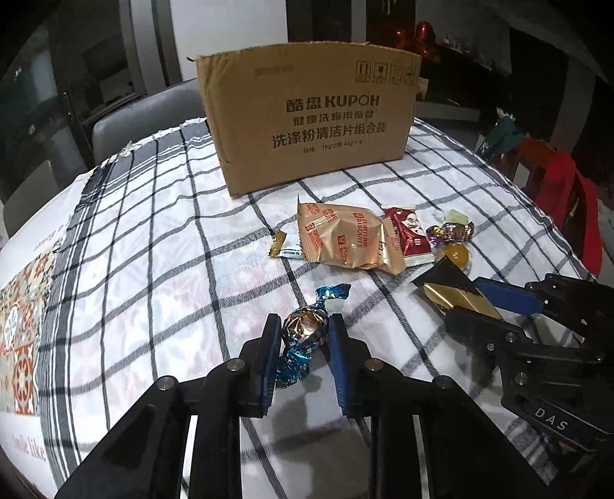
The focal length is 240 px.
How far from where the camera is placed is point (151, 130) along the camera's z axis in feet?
1.489

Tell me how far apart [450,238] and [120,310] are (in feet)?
0.987

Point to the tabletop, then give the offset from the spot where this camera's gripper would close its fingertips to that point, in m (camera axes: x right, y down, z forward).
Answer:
(153, 230), offset (-0.163, -0.068, 0.088)

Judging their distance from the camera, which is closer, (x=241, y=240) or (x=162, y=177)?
(x=241, y=240)

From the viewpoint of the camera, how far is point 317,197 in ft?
0.767

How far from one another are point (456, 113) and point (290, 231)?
3.267 meters

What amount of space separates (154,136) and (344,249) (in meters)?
0.560

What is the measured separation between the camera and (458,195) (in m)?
0.238

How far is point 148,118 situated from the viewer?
439 millimetres

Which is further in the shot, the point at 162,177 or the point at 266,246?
the point at 162,177

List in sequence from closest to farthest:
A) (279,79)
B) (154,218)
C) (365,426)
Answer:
(365,426)
(279,79)
(154,218)

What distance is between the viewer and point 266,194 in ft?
0.791

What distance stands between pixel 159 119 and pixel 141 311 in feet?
1.847

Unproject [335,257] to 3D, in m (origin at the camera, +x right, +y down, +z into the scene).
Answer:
(0.020, -0.002, 0.150)

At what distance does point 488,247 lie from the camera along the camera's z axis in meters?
0.188

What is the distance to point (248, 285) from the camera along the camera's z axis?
0.570 ft

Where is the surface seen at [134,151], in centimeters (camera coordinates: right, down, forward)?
(-39.3, -25.4, 39.6)

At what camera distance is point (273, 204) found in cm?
22.9

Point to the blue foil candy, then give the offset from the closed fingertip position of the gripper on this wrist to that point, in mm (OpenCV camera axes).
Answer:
(303, 338), offset (0, 4, -17)
